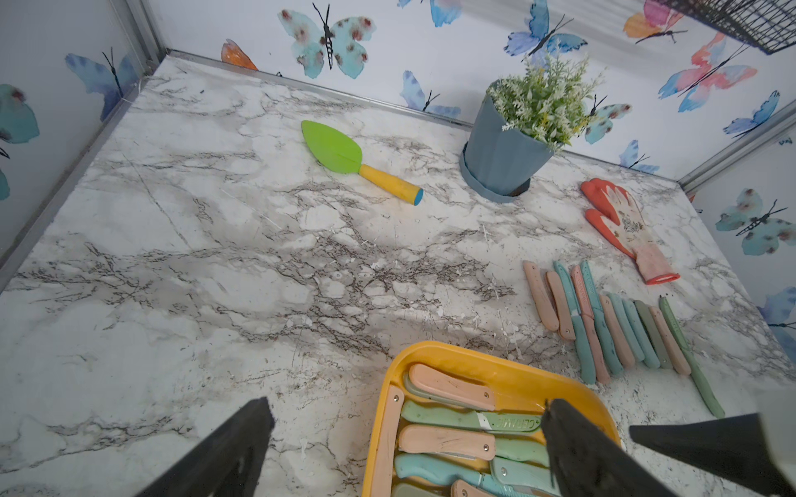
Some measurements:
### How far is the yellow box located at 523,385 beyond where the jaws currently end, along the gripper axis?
About 5.8in

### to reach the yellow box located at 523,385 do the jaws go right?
Yep

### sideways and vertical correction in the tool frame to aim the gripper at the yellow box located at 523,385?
Right: 5.2in / down: 6.6in

